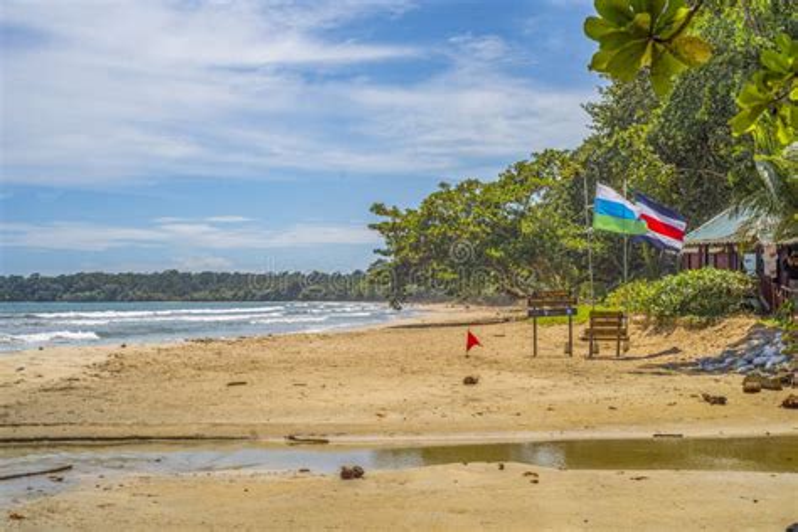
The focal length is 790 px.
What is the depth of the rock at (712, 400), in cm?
1161.7
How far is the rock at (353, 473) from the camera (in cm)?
784.8
